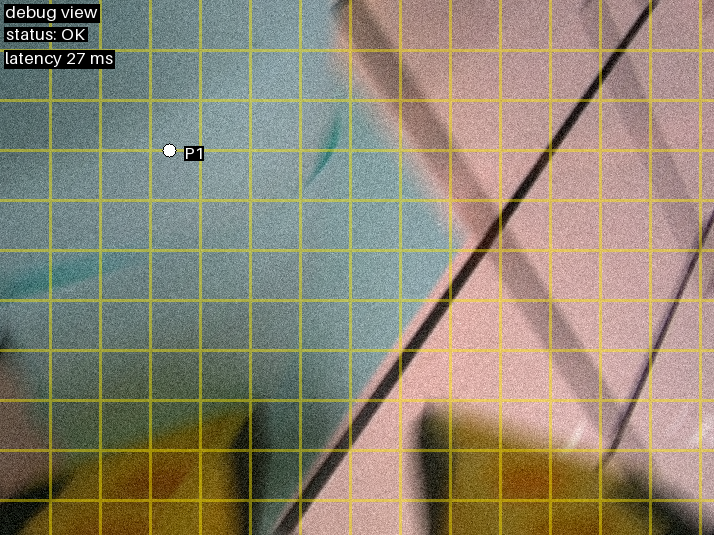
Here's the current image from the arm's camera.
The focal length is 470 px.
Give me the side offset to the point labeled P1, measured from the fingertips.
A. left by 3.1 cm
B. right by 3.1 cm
A

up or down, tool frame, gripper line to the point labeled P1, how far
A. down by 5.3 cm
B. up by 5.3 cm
B

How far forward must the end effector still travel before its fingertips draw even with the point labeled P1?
1.4 cm.

